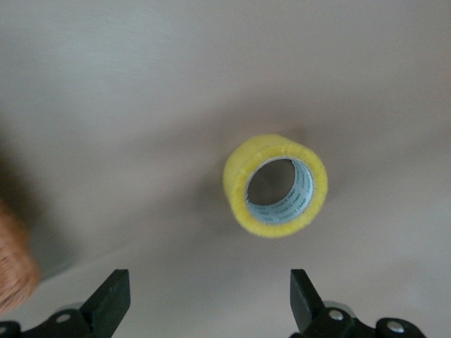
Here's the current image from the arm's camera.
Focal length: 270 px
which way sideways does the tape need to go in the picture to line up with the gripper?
Left
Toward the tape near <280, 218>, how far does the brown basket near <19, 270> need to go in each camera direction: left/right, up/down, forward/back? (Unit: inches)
Right 9.7 inches, up 1.3 inches, forward 3.1 inches
